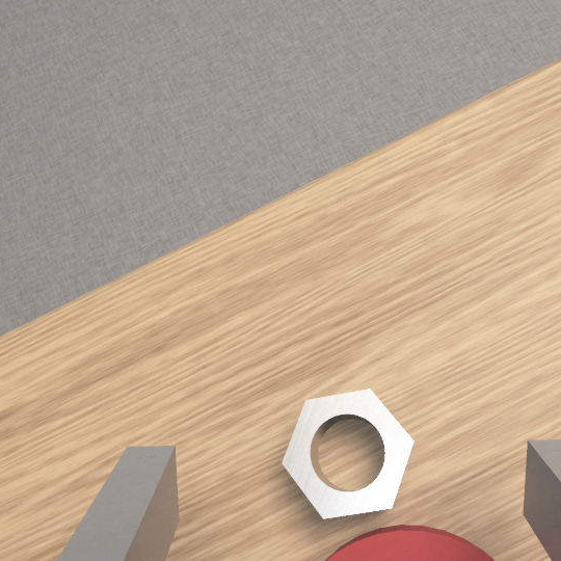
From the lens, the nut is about 17.5 centimeters away.
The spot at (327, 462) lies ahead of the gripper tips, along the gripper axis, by 4.5 centimeters.
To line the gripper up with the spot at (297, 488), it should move 1.3 centimeters to the left and 2.6 centimeters down.
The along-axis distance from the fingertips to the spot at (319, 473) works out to 3.6 centimeters.
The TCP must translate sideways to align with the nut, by 0.9 centimeters to the left.
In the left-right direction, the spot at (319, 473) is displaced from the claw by 0.7 centimeters to the left.
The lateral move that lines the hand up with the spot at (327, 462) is 0.4 centimeters to the left.
